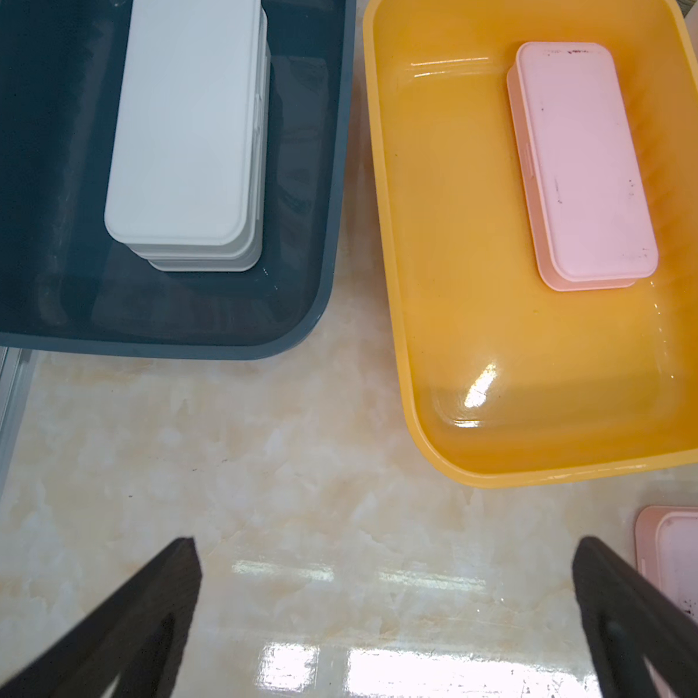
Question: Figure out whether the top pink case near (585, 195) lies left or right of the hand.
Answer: right

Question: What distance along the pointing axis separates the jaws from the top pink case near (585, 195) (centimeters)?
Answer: 26.0 centimeters

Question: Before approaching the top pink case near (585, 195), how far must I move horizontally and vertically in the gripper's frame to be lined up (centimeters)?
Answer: 15.5 centimeters right and 4.5 centimeters up

